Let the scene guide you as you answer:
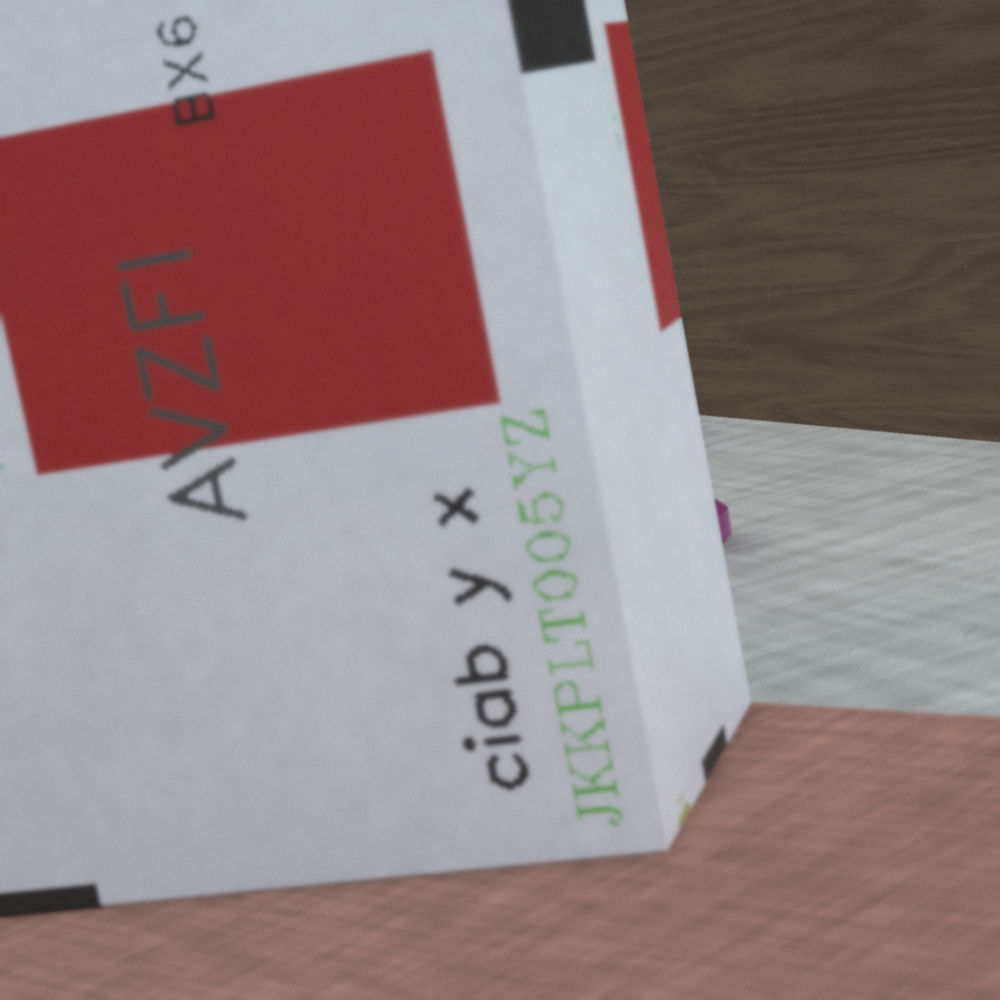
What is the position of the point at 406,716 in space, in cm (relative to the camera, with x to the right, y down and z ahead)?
(-1.2, 2.7, 30.5)

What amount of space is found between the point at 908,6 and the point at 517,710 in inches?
19.15

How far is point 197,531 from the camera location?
0.307 m

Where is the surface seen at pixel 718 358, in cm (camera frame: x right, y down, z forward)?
(8.2, -5.3, 90.2)

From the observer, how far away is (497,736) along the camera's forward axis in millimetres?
302

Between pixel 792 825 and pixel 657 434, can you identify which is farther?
pixel 657 434

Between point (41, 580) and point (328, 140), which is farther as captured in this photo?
point (41, 580)

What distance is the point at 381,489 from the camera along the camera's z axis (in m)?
0.299

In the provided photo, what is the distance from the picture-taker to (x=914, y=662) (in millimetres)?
370

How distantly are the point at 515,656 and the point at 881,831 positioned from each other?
49mm

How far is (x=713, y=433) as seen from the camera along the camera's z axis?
0.631 m

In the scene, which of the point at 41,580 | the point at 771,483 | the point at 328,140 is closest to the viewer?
the point at 328,140

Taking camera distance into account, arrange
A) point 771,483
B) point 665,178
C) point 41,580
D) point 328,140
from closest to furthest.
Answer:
point 328,140, point 41,580, point 771,483, point 665,178

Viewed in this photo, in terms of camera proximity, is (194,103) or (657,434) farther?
(657,434)

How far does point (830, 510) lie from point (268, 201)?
230mm

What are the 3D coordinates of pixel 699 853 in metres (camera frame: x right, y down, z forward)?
(0.025, 0.044, 0.298)

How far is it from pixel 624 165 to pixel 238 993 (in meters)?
0.122

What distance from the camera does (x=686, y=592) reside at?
32.8 cm

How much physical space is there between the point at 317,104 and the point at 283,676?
0.237ft

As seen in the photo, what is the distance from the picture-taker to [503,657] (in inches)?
11.79

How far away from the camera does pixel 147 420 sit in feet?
1.002

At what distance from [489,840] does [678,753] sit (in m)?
0.027

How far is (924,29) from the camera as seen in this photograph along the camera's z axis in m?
0.732
